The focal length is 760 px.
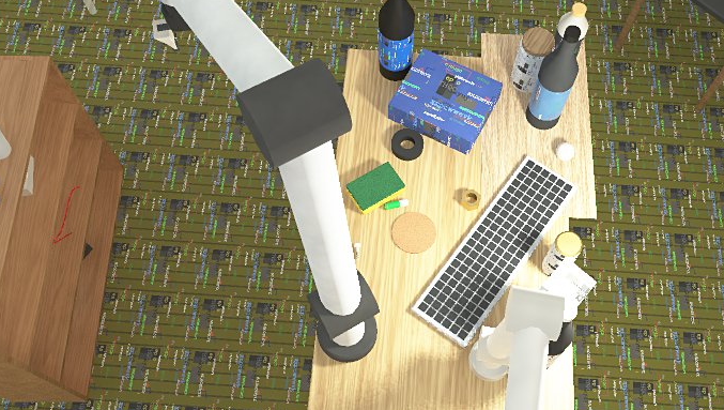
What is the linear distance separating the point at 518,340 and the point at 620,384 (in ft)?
5.11

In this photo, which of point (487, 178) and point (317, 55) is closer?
point (487, 178)

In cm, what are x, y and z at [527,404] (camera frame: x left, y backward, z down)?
(-21.0, -94.6, 25.2)

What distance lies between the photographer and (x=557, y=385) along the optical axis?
1442 mm

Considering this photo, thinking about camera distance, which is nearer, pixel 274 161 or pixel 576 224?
pixel 274 161

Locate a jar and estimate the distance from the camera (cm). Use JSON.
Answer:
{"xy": [530, 58], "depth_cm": 159.9}

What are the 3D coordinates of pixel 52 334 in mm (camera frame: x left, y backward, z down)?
(890, -2227, 374)

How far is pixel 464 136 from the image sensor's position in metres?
1.60

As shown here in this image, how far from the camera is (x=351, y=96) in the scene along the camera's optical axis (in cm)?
172.5

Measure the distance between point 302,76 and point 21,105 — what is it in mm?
1489

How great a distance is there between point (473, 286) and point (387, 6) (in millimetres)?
593

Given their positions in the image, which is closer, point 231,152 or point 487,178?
point 487,178

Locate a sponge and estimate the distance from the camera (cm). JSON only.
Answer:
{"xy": [375, 187], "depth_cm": 159.5}

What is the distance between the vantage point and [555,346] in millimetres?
1274

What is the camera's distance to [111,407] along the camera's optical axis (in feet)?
7.75

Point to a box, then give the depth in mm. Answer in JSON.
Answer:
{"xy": [445, 101], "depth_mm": 1643}

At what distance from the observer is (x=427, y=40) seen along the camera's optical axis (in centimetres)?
291.3

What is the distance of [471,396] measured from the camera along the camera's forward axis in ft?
4.72

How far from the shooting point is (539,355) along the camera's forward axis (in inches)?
37.74

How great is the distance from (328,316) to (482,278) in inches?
15.38
